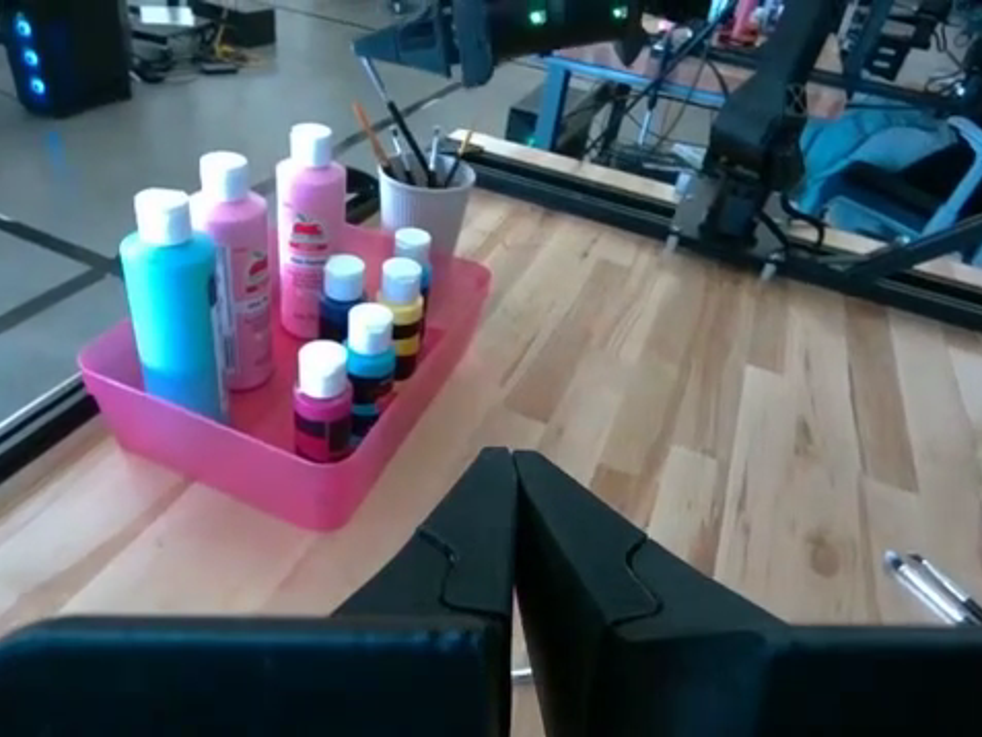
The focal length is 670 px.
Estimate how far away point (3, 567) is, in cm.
35.5
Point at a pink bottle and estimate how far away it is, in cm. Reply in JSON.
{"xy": [227, 204], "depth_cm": 40.8}
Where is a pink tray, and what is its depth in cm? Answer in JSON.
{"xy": [235, 455], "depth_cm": 37.5}
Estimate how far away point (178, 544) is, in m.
0.379
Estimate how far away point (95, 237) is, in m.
2.294
